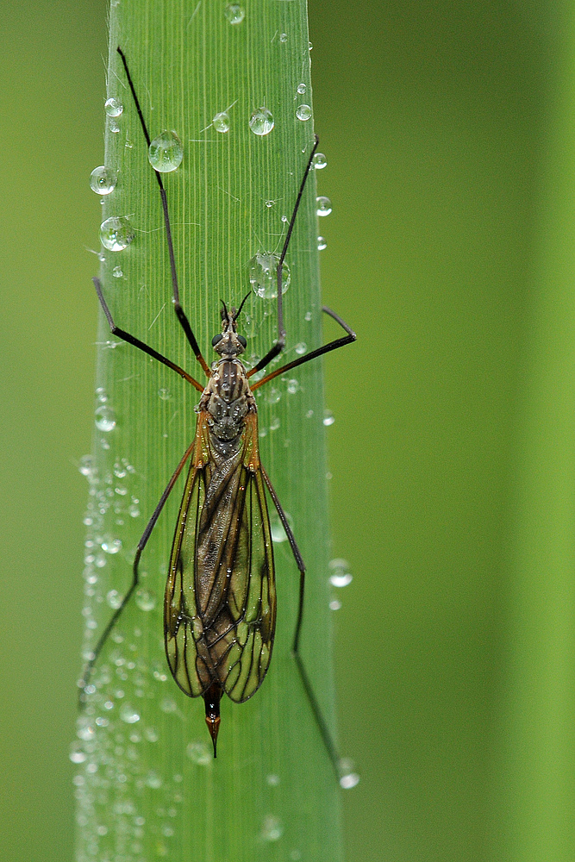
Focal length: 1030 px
Input: how long the crane fly is? (in centimeters)
Output: Approximately 2.6 cm.
